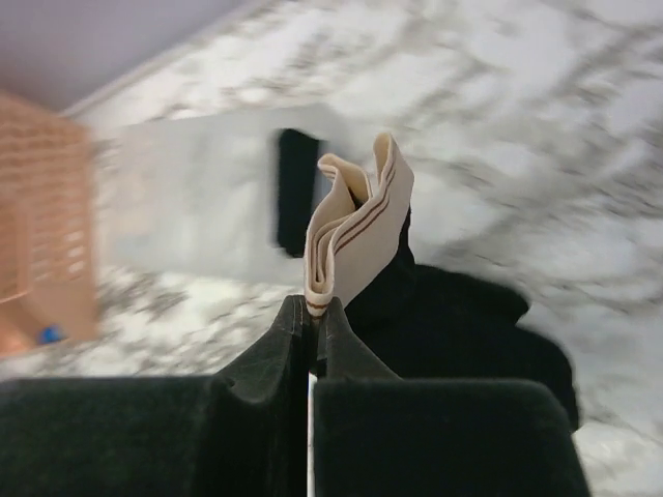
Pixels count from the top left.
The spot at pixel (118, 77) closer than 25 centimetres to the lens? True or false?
False.
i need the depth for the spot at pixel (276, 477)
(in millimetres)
65
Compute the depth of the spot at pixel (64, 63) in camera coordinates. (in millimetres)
546
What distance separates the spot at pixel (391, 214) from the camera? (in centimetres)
18.0
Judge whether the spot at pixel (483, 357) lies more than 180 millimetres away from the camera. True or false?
True.
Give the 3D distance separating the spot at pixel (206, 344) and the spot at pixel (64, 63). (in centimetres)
43.1
